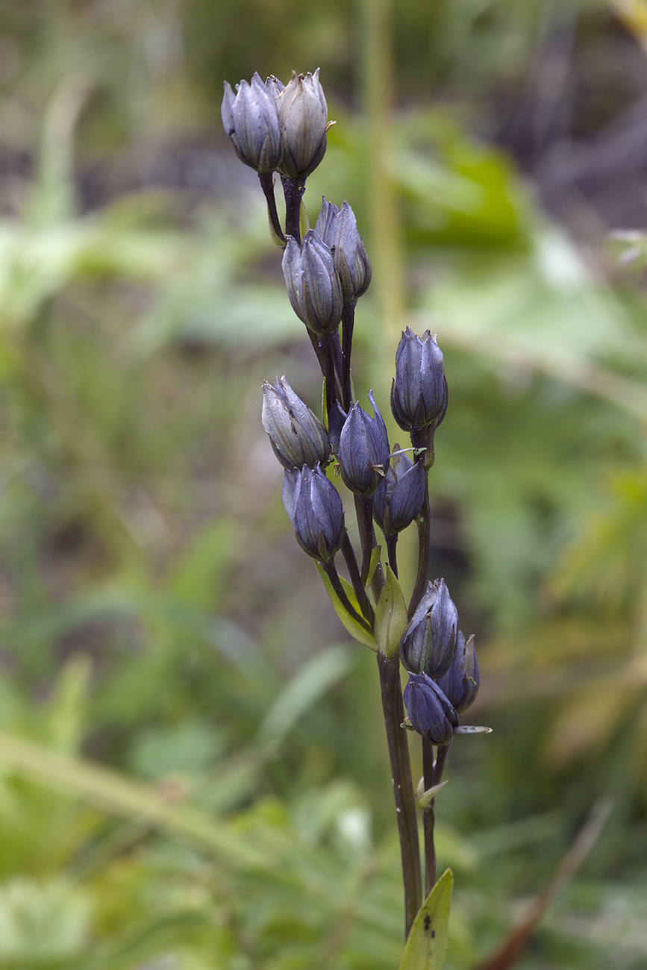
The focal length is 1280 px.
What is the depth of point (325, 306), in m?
0.216
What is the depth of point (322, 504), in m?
0.223
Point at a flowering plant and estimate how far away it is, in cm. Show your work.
Position in the image: (365, 471)
Edges: (277, 83), (439, 959)
Span in pixels = sqrt((439 - 277)^2 + (959 - 83)^2) = 891 px
Actual span: about 15.5 cm
Depth = focal length * actual span / span in pixels = 1280 * 15.5 / 891 = 22.3 cm
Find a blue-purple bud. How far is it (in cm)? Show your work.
Position in the image: (301, 124)
Edges: (300, 177), (304, 74)
Span in pixels = sqrt((304 - 300)^2 + (177 - 74)^2) = 103 px
Actual span: about 1.8 cm
Depth = focal length * actual span / span in pixels = 1280 * 1.8 / 103 = 22.4 cm
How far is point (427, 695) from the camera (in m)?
0.222
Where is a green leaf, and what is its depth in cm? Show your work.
Position in the image: (390, 615)
Edges: (387, 562), (389, 656)
Span in pixels = sqrt((389 - 387)^2 + (656 - 562)^2) = 94 px
Actual span: about 1.6 cm
Depth = focal length * actual span / span in pixels = 1280 * 1.6 / 94 = 21.8 cm
